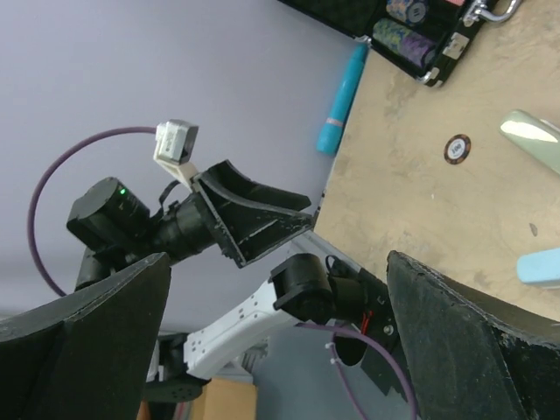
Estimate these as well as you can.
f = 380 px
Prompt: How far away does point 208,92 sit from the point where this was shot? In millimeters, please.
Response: 718 mm

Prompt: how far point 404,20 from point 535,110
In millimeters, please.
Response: 280 mm

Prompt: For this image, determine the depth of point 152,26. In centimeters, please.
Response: 65.9 cm

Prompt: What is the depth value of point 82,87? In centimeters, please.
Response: 64.7 cm

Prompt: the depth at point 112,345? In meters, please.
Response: 0.098 m

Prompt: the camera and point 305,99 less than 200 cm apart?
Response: yes

